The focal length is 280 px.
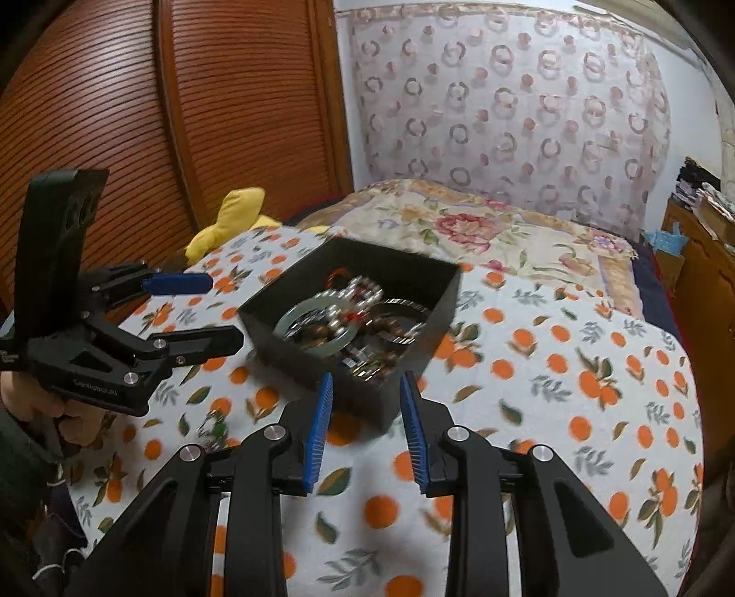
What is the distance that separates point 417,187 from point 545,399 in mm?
1285

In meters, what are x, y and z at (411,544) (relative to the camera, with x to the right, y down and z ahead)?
(0.026, 0.131, 0.117)

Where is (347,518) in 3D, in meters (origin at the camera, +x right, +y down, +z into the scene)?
(-0.011, 0.122, 0.133)

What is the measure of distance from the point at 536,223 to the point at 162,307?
1.273 meters

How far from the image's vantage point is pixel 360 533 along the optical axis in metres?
0.125

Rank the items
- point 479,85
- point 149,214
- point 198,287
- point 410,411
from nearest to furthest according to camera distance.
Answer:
point 410,411 < point 198,287 < point 149,214 < point 479,85

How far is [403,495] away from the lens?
14.1 cm

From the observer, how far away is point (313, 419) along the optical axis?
8.8 centimetres

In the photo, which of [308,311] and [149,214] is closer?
[308,311]

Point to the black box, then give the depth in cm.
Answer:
(391, 395), 15.4 cm

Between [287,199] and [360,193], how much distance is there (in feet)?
1.171

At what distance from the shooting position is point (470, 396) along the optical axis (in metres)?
0.189

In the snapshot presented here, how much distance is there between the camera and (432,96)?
1510 mm

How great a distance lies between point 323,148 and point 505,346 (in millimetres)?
1246

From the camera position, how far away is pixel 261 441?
0.233ft

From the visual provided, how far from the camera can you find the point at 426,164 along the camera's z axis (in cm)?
187.5

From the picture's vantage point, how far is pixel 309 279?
256mm

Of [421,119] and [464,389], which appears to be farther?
[421,119]
